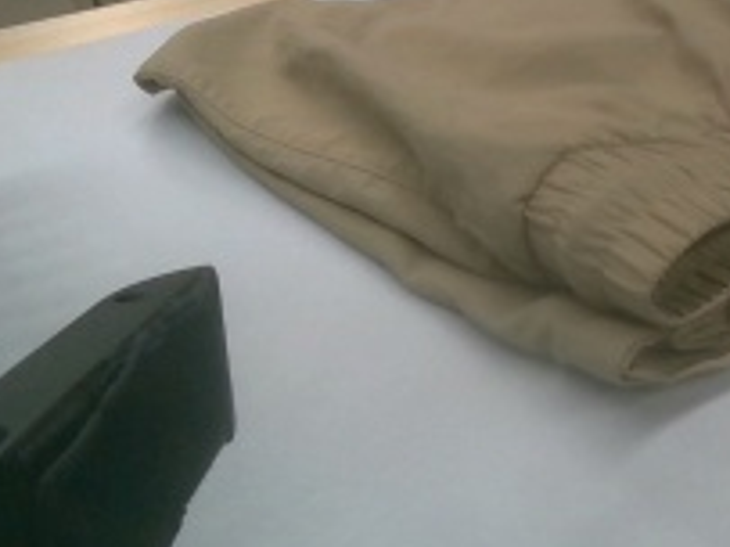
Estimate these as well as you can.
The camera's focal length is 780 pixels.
Order the spot at pixel (656, 149) and the spot at pixel (605, 278) by distance to the camera: which is closest? Use a full sentence.

Weighing the spot at pixel (656, 149) against the spot at pixel (605, 278) for camera distance, the nearer is the spot at pixel (605, 278).

Which is closer to the camera if you compare the spot at pixel (591, 512) and the spot at pixel (429, 404)? Use a full sentence.

The spot at pixel (591, 512) and the spot at pixel (429, 404) differ in depth, and the closer of them is the spot at pixel (591, 512).

How far into the scene is the spot at pixel (537, 181), counting from the camera (centimetres)? Use a full sentence.

The distance between the lens and the spot at pixel (537, 181) is 20.4 centimetres.

